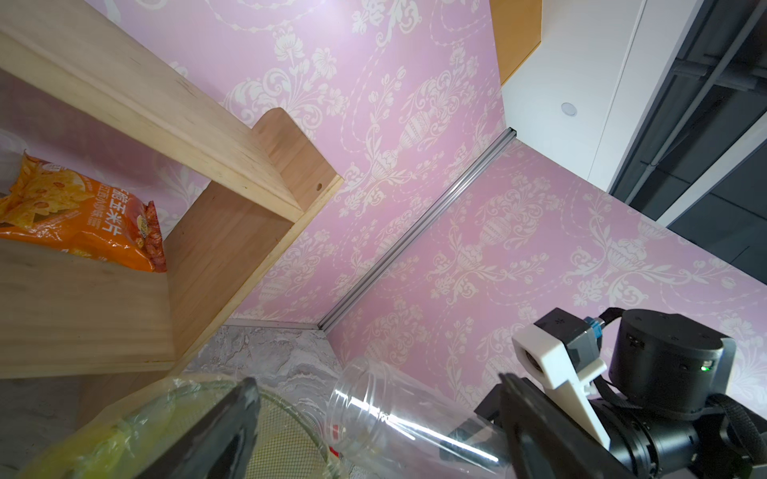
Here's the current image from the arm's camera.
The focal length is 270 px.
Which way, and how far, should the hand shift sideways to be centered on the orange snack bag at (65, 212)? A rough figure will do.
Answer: It's 325 millimetres left.
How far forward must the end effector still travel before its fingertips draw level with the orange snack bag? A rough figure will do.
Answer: Around 195 millimetres to go.
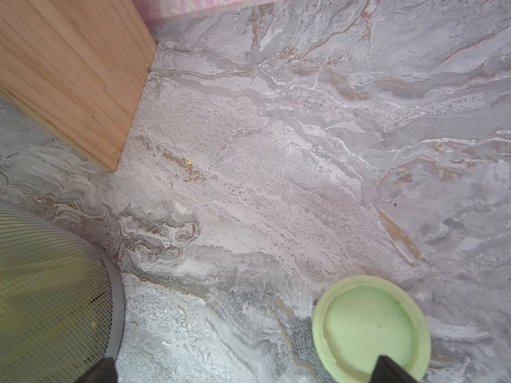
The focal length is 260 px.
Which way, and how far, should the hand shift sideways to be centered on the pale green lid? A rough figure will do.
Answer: It's 97 millimetres right.
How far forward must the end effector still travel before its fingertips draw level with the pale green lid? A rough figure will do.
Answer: Around 88 millimetres to go.
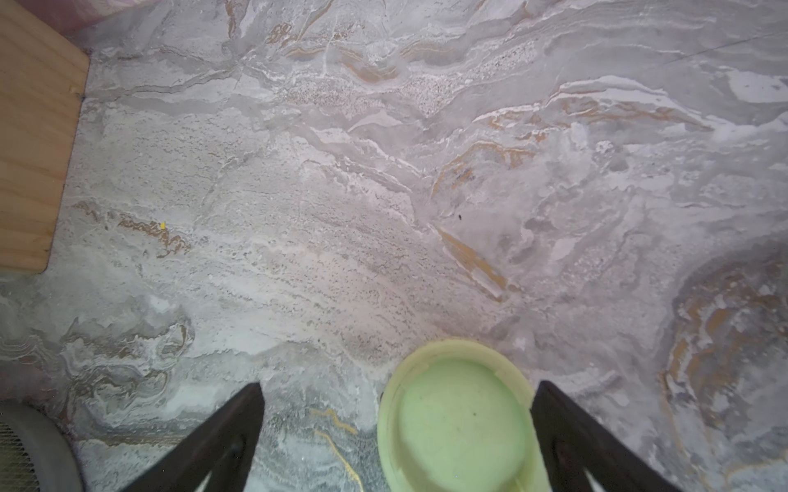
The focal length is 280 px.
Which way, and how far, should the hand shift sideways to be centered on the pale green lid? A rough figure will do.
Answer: It's 30 millimetres right.
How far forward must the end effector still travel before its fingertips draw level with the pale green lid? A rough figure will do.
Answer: Around 22 millimetres to go.
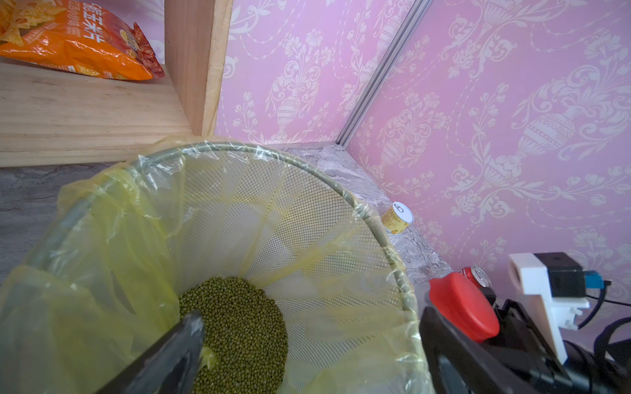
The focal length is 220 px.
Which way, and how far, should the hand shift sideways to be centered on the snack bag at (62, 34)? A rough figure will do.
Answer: It's 262 millimetres left.
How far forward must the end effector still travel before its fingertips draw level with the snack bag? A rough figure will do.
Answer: Around 214 millimetres to go.
